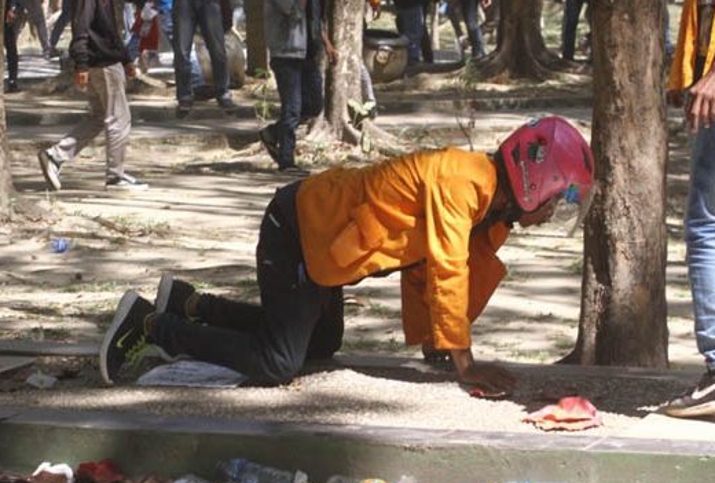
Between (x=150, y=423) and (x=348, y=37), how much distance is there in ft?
58.6

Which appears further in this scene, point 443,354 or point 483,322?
point 483,322

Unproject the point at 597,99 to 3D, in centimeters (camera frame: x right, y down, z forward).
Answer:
(89, -53, 1386)

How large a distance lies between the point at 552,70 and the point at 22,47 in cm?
1994

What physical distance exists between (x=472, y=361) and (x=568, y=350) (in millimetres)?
3847

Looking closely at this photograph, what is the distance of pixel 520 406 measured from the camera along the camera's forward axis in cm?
1263

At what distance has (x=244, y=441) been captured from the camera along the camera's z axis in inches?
469

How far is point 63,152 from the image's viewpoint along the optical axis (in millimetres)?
26475

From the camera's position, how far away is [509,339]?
1736 cm

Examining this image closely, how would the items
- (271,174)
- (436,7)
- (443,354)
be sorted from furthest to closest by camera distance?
(436,7) → (271,174) → (443,354)

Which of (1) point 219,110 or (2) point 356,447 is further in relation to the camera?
(1) point 219,110

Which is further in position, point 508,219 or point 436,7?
point 436,7

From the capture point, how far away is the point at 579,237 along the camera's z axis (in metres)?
23.1

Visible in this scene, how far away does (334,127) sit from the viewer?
1198 inches

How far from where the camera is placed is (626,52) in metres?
13.6

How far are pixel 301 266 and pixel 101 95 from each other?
1256 centimetres

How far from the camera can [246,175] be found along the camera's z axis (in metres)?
29.3

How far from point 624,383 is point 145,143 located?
61.6 feet

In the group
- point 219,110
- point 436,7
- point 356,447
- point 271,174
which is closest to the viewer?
point 356,447

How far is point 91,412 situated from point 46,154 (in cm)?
1394

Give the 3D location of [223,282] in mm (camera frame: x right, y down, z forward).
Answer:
(-711, 219, 19748)

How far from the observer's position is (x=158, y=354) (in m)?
14.0

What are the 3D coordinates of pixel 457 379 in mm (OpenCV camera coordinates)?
(360, 496, 13449)
